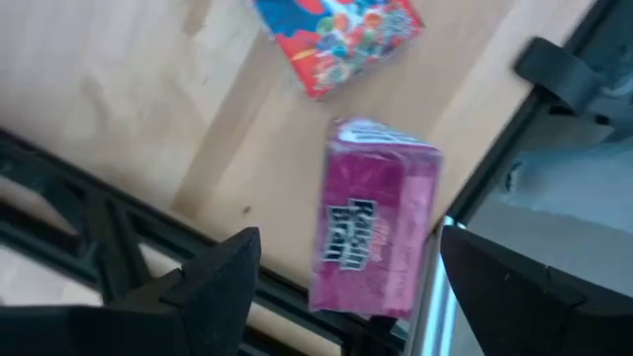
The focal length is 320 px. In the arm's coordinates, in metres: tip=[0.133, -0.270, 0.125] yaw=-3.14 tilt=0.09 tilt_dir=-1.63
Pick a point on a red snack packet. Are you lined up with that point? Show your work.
Red snack packet: at (337, 36)
Where the gripper would land: (346, 226)
Error right in the picture: about 0.001 m
Error up in the picture: about 0.079 m
Picture right, in the arm's axes = (cos(yaw), sin(yaw)) = (cos(-3.14), sin(-3.14)) = (-1.000, -0.002)
Picture up, in the arm's axes = (-sin(yaw), cos(yaw)) = (0.002, -1.000)
Move = error right * picture right + error up * picture up = 0.001 * (-1.000, -0.002) + 0.079 * (0.002, -1.000) = (-0.001, -0.079) m
Target = tip + move = (0.133, -0.270) + (-0.001, -0.079) = (0.132, -0.349) m
Distance to move = sqrt((-0.001)^2 + (-0.079)^2) = 0.079 m
Lined up (within 0.02 m)? 0.079 >= 0.02, so no
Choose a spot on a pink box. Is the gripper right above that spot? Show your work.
Pink box: at (374, 227)
Where the gripper would land: (346, 226)
Error right in the picture: about 0.010 m
Error up in the picture: about 0.000 m
Picture right, in the arm's axes = (cos(yaw), sin(yaw)) = (cos(-3.14), sin(-3.14)) = (-1.000, -0.002)
Picture up, in the arm's axes = (-sin(yaw), cos(yaw)) = (0.002, -1.000)
Move = error right * picture right + error up * picture up = 0.010 * (-1.000, -0.002) + 0.000 * (0.002, -1.000) = (-0.010, 0.000) m
Target = tip + move = (0.133, -0.270) + (-0.010, 0.000) = (0.123, -0.270) m
Distance to move = sqrt((-0.010)^2 + 0.000^2) = 0.010 m
Lined up (within 0.02 m)? 0.010 < 0.02, so yes
